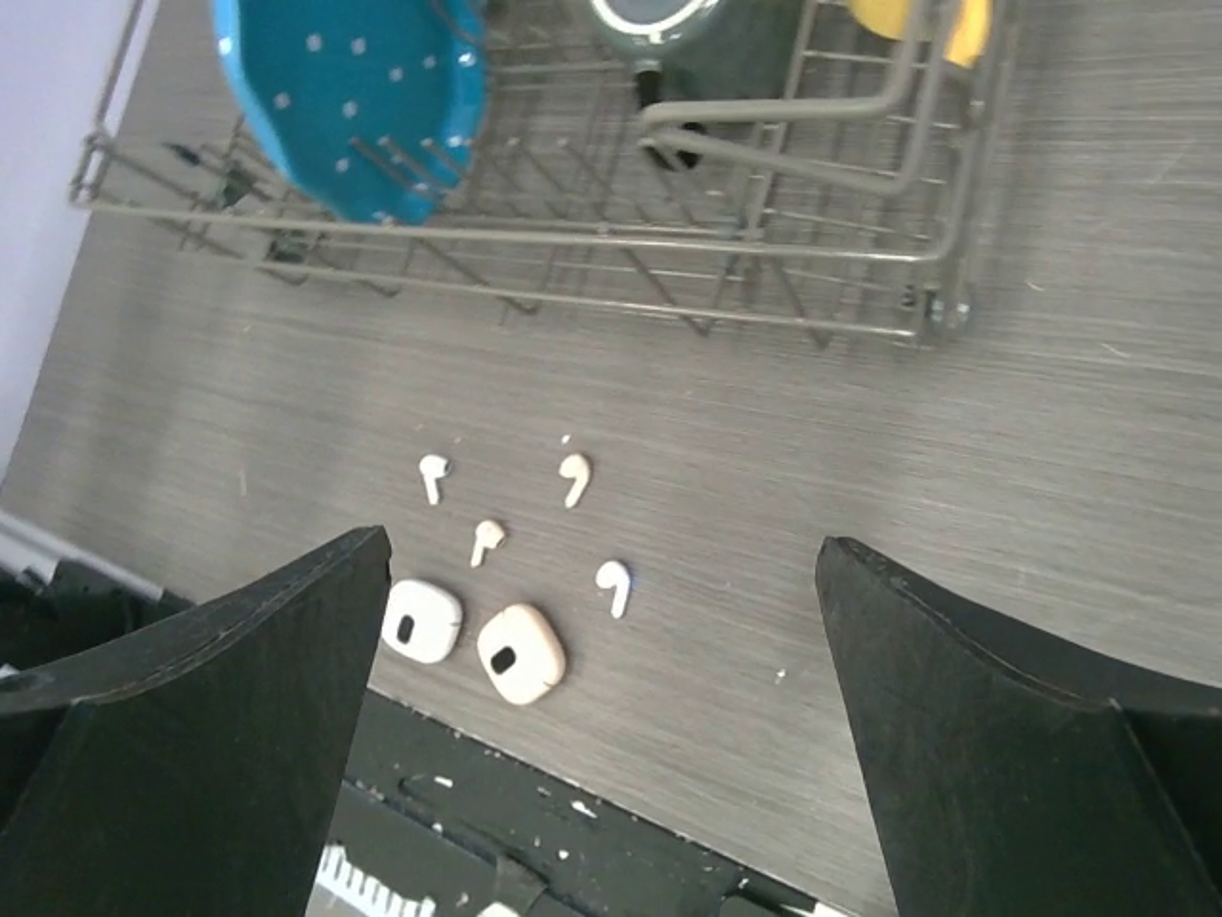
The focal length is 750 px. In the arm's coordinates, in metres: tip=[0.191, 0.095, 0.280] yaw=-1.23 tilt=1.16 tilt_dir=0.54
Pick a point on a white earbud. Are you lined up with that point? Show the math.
White earbud: pixel (613, 574)
Spot straight below the gripper: (820, 604)
Error right in the image ≈ -0.110 m
Error up in the image ≈ 0.018 m
Image right, in the arm's axes = (cos(yaw), sin(yaw)) = (cos(-1.23), sin(-1.23)) = (0.334, -0.942)
Image up, in the arm's axes = (-sin(yaw), cos(yaw)) = (0.942, 0.334)
Move = error right × image right + error up × image up = -0.110 × (0.334, -0.942) + 0.018 × (0.942, 0.334) = (-0.020, 0.110) m
New position = tip + move = (0.191, 0.095) + (-0.020, 0.110) = (0.171, 0.205) m
Length of the move = √((-0.020)² + 0.110²) = 0.112 m
Lined up (within 0.02 m)? 0.112 ≥ 0.02, so no
